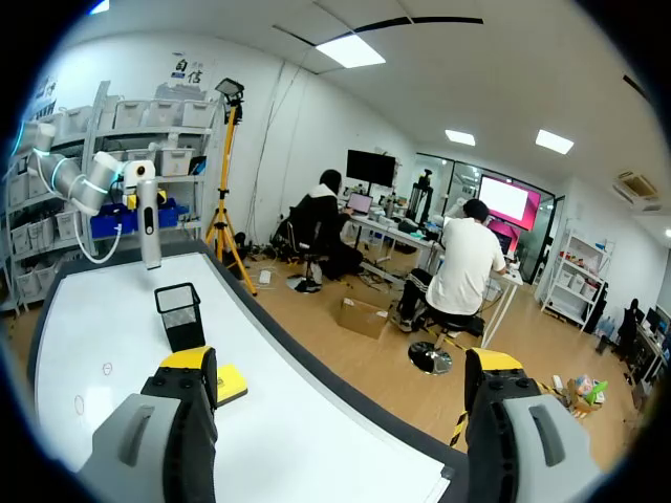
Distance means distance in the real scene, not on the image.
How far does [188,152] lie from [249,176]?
109.7 centimetres

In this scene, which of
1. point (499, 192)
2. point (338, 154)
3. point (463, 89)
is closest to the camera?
point (499, 192)

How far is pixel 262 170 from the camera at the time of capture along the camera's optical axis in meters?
2.55

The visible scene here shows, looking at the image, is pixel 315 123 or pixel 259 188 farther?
pixel 315 123

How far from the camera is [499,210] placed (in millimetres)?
1589

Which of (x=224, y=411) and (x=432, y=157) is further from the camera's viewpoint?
(x=432, y=157)

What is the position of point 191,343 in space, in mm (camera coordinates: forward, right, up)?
(307, -267, -155)

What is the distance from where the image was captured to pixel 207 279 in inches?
20.83

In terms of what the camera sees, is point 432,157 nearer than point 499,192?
No

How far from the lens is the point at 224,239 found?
5.953 ft

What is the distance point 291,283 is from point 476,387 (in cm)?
218.2

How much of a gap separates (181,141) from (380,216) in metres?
2.13

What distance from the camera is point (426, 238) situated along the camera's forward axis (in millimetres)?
1821

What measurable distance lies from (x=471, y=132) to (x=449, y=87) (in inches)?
62.51

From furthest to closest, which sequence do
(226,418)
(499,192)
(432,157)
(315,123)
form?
1. (432,157)
2. (315,123)
3. (499,192)
4. (226,418)

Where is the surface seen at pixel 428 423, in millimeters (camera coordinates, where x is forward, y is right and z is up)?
(911, 493, -945)

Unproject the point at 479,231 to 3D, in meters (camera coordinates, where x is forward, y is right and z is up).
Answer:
(1.200, 0.879, 0.162)

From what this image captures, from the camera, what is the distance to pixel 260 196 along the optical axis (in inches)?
105.27

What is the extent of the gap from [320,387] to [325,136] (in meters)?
3.47

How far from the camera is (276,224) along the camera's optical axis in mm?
3009

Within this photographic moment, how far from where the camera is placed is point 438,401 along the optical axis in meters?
1.07

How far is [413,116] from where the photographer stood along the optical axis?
3.53 meters

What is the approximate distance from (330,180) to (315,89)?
73.33 inches
